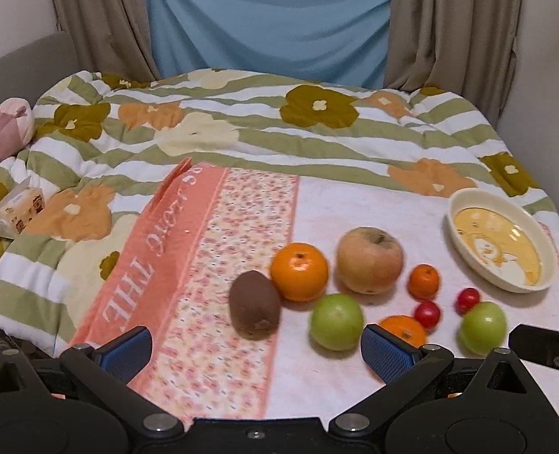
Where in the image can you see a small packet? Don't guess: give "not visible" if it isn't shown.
[18, 209]
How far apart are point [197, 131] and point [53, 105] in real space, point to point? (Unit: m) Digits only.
0.603
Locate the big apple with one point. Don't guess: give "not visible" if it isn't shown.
[369, 254]
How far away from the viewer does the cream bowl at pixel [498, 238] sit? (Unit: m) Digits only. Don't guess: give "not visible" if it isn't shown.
0.407
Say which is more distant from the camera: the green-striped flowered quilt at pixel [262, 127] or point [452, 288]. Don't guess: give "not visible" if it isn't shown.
green-striped flowered quilt at pixel [262, 127]
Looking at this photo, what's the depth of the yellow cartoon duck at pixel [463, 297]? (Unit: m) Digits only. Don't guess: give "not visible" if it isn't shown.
not visible
